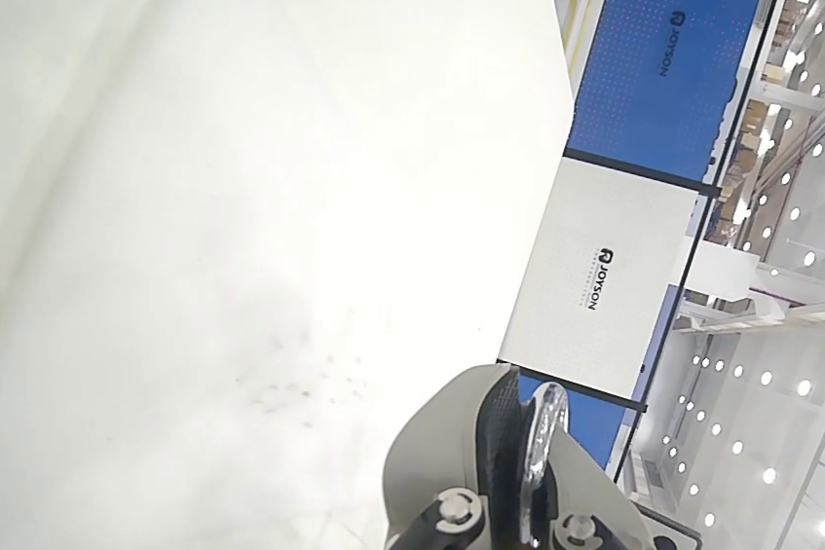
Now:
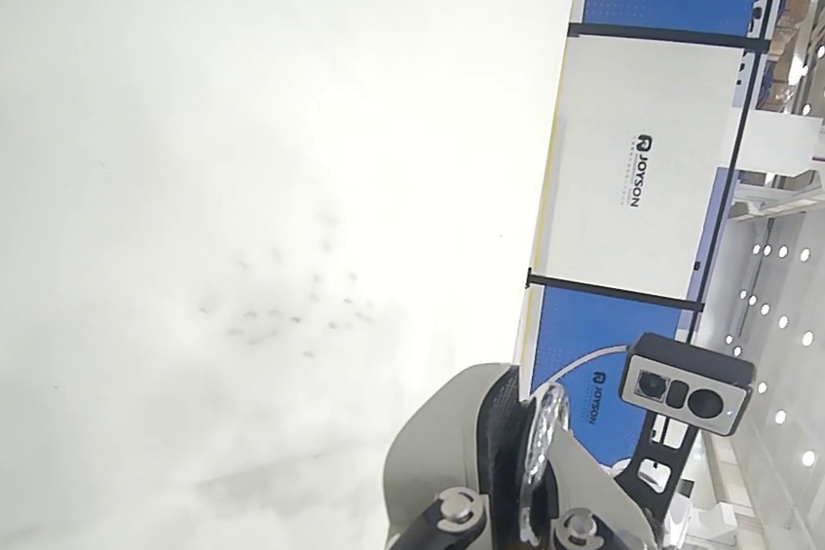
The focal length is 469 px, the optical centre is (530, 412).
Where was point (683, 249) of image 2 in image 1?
[631, 353]
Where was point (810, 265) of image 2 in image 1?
[743, 381]
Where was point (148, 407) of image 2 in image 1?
[171, 462]
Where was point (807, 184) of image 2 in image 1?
[744, 310]
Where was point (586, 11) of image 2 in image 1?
[569, 138]
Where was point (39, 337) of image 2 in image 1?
[106, 392]
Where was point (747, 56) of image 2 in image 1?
[701, 197]
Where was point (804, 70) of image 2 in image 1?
[747, 213]
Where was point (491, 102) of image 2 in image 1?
[491, 222]
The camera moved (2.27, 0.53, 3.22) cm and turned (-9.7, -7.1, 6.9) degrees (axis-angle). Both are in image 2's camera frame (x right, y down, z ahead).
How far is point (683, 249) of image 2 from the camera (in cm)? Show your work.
Match in image 1: (631, 353)
Lens distortion: small
With the camera's turn undone = (631, 353) rotated by (9.7, 7.1, -6.9) degrees = (686, 250)
Disparity in x = 686 − 683 = 3 px, too small to triangulate
Estimated depth ≈ 261.2 cm
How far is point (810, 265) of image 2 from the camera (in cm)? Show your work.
Match in image 1: (743, 381)
Lens distortion: small
With the camera's turn undone = (743, 381) rotated by (9.7, 7.1, -6.9) degrees = (815, 262)
Disparity in x = 815 − 810 = 5 px, too small to triangulate
Estimated depth ≈ 1007.6 cm
